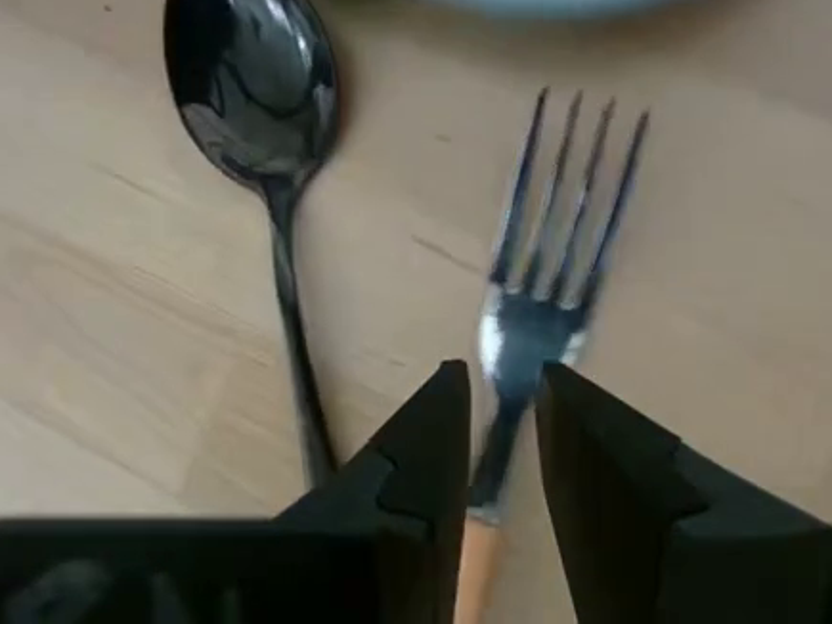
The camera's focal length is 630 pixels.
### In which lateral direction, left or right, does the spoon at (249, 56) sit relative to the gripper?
Left.

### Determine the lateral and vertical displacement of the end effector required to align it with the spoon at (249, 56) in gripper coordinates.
Left: 5.6 centimetres / up: 5.4 centimetres.

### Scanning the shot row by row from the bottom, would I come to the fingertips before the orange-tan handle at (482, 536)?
Nope.

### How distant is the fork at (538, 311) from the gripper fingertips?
3.6 centimetres.

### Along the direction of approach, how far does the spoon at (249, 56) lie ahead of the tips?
5.4 centimetres.

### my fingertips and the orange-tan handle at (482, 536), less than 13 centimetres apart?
Yep.

